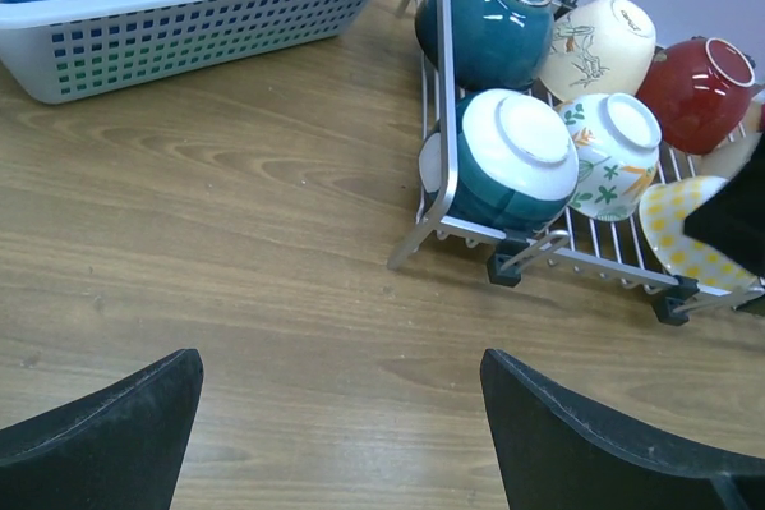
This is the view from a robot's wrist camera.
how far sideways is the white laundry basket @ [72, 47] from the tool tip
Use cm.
left by 16.5
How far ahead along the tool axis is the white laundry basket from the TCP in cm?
22.1
